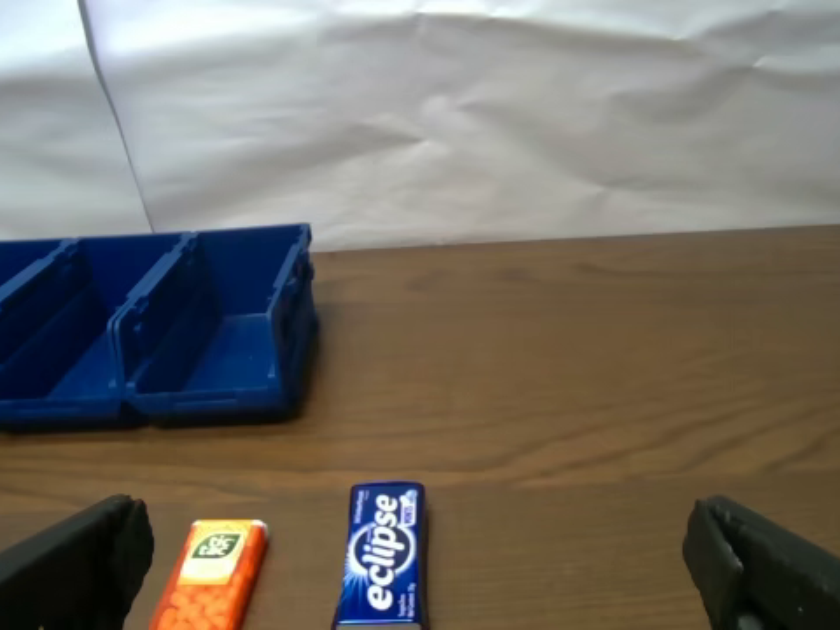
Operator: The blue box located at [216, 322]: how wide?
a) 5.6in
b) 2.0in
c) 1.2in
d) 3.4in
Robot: a) 5.6in
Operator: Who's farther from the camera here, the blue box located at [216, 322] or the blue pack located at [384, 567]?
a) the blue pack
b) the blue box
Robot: b) the blue box
